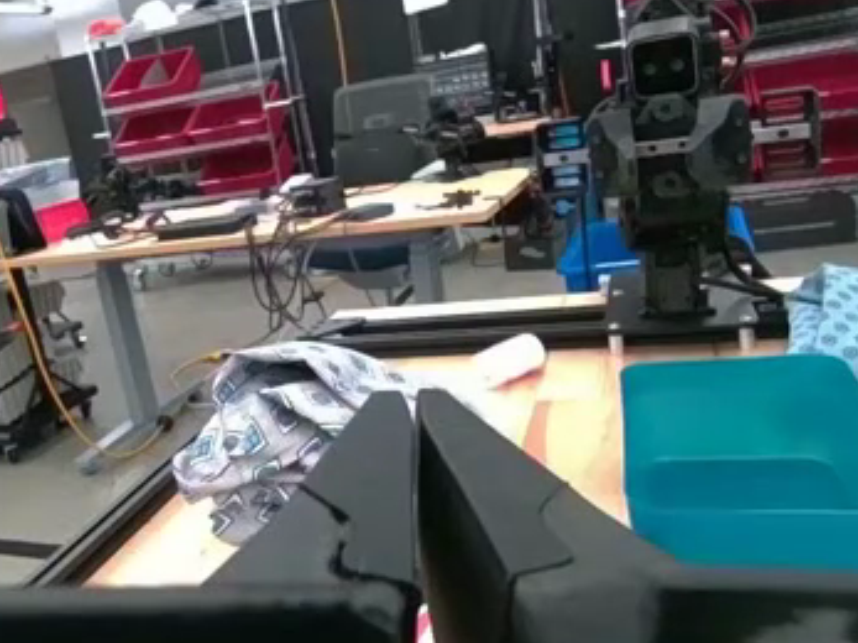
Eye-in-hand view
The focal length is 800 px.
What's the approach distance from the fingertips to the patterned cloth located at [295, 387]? 0.326 metres
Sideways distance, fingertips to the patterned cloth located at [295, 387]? Left 0.029 metres
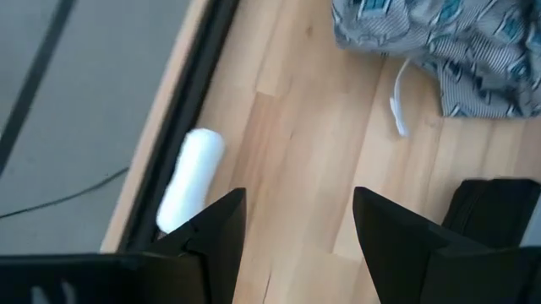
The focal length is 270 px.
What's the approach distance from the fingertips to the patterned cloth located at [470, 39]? 0.074 metres
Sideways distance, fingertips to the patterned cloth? Right 0.104 metres
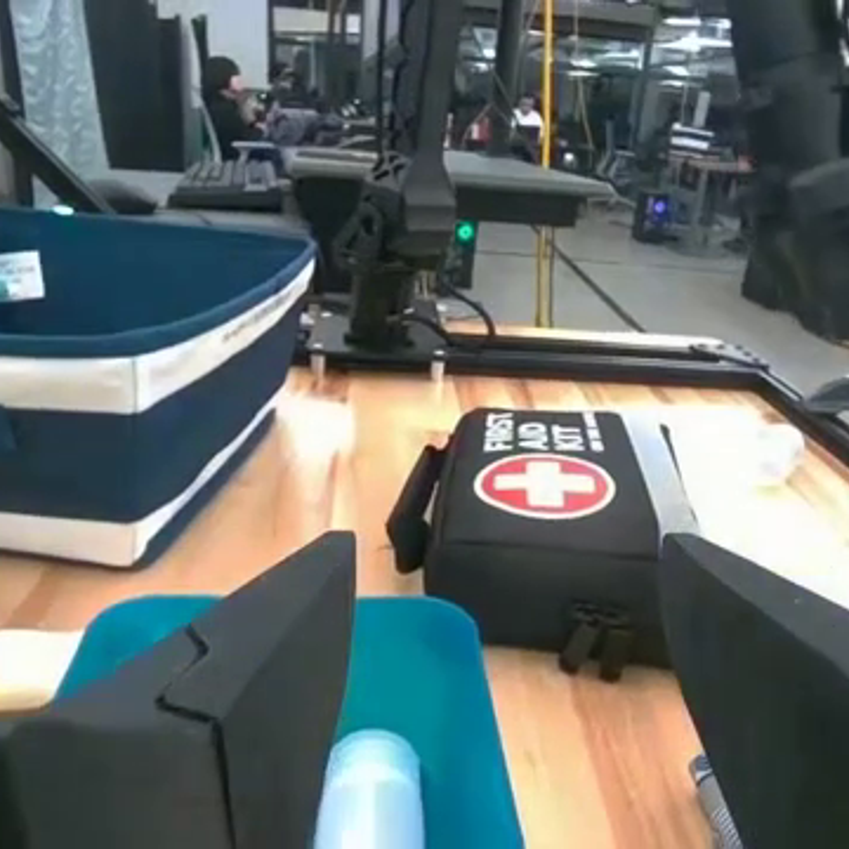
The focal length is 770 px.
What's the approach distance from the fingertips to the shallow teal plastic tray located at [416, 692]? 0.130 metres
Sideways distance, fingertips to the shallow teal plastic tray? Left 0.022 metres
